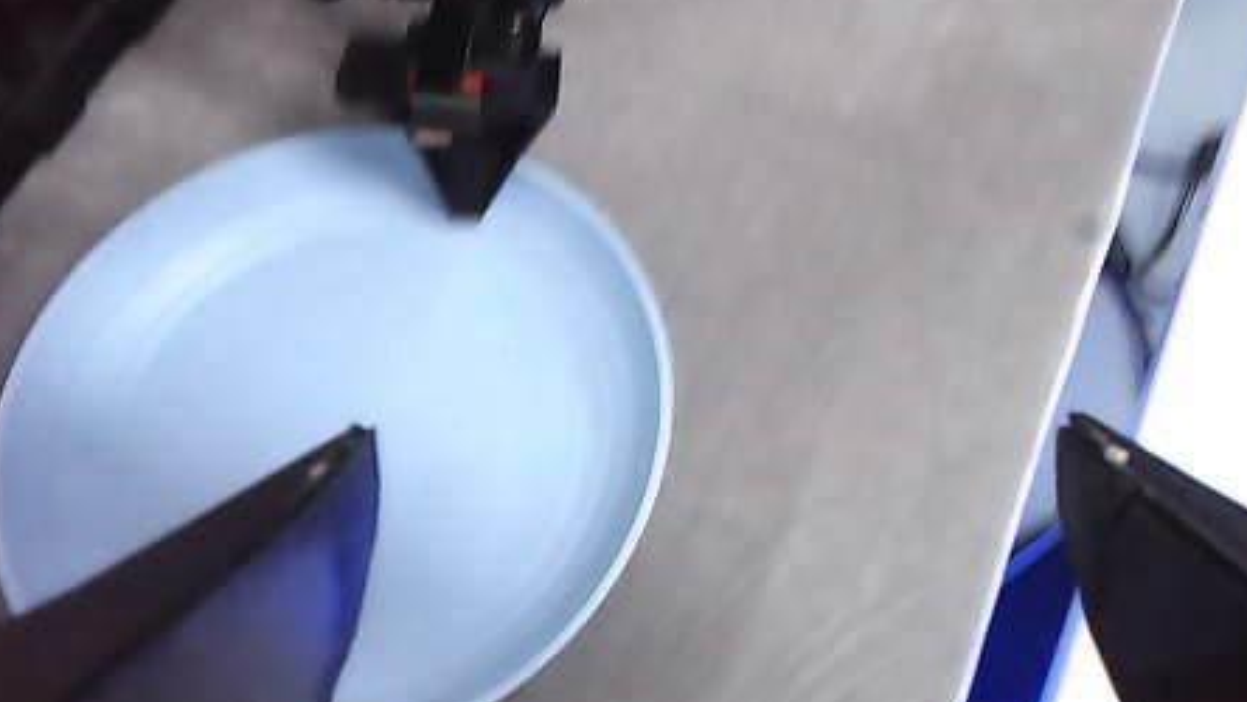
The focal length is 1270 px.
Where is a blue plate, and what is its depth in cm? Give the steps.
Location: (296, 296)
Opposite edges: (67, 278), (620, 567)
Size in pixels = √((620 − 67)² + (567 − 278)²) = 624 px
Actual size ≈ 19.9 cm
Distance from the camera = focal length × actual size / size in pixels = 1270 × 19.9 / 624 = 40.5 cm
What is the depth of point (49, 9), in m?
0.460
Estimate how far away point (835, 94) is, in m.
0.472
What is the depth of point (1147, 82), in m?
0.476
